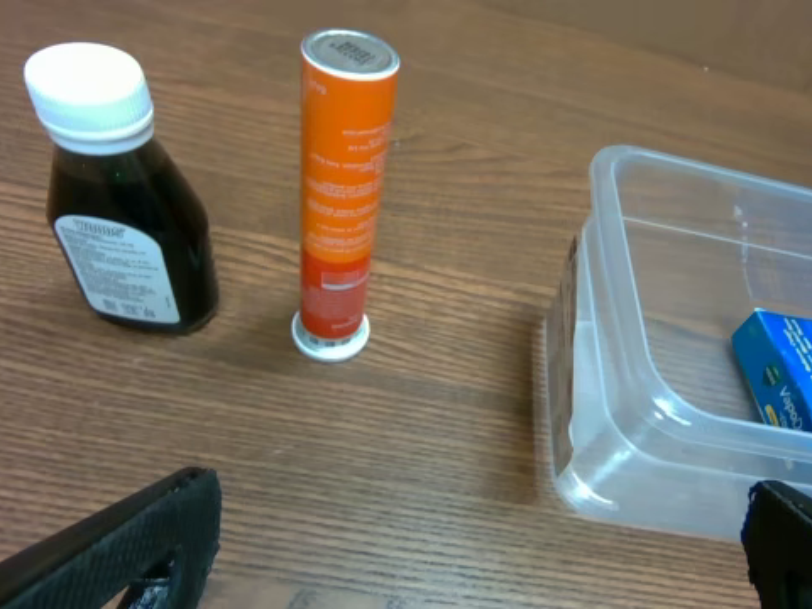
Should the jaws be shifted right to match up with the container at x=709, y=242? Yes
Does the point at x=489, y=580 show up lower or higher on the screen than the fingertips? Lower
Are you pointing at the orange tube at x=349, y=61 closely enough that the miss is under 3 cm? No
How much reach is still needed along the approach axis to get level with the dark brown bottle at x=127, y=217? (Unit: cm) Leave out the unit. 10.6
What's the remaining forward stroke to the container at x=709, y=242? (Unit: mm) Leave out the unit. 174
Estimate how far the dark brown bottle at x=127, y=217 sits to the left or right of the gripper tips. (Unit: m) left: 0.118
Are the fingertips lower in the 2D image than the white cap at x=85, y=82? Yes
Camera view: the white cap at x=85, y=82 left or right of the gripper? left
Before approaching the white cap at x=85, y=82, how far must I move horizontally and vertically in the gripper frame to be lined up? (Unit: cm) left: 11.3, up: 6.1
